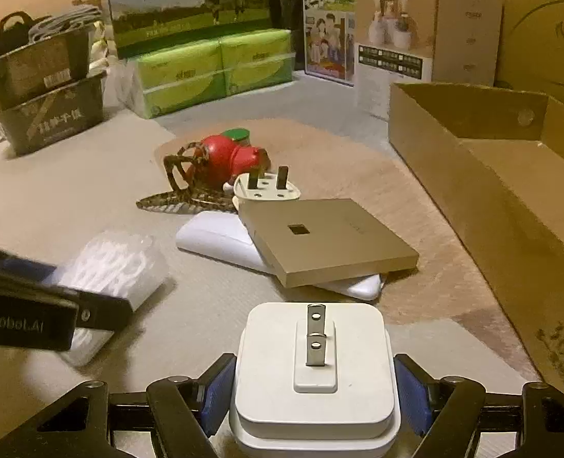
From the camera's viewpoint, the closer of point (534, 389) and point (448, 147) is point (534, 389).
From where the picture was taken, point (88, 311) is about 157 mm away.
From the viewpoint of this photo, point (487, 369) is 166 mm away.
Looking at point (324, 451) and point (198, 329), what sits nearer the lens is point (324, 451).
